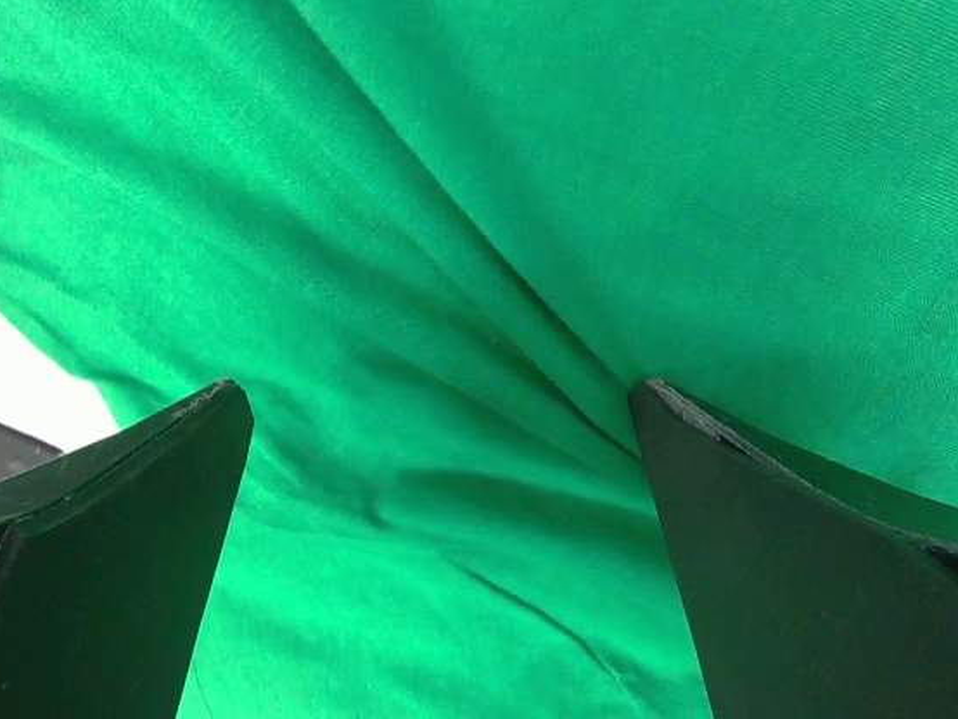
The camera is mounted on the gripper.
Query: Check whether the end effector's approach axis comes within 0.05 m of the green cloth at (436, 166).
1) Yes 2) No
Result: 1
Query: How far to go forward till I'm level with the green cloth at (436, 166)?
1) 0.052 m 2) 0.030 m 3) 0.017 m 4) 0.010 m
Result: 2
